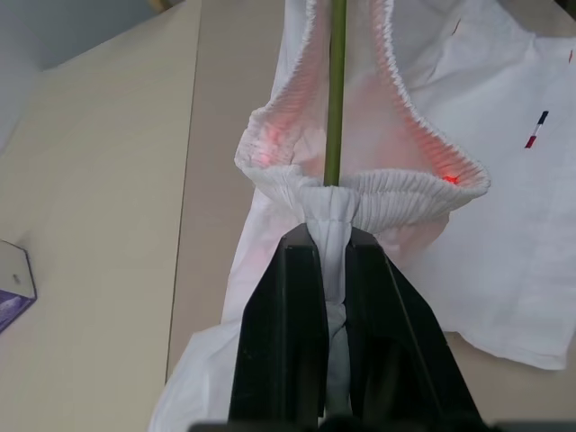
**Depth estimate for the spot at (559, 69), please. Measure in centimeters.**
About 26.9 cm

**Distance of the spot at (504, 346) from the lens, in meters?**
About 0.190 m

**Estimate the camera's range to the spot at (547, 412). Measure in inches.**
About 6.8 in

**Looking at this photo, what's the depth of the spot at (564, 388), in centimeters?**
About 17.5 cm

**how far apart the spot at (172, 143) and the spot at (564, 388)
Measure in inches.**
About 15.7 in

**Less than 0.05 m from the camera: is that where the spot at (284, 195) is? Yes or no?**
No

